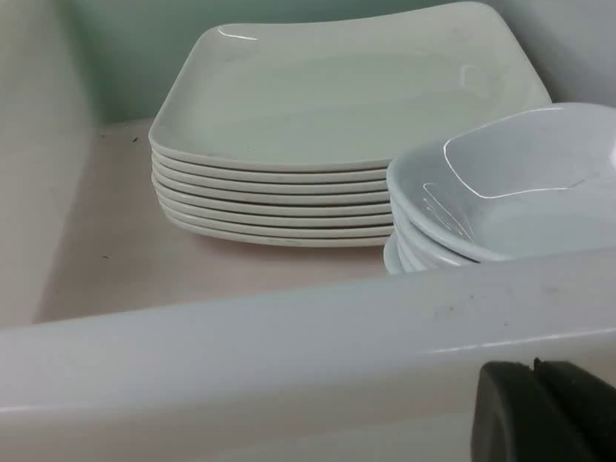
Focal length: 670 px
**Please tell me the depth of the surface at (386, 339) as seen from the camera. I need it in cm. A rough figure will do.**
roughly 14 cm

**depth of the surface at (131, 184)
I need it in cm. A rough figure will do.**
roughly 51 cm

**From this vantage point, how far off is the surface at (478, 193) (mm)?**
roughly 270 mm

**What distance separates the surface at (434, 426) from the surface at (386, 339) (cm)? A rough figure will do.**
roughly 2 cm

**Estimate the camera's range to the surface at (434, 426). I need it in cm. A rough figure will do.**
roughly 14 cm

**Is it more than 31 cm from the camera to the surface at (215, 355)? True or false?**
false

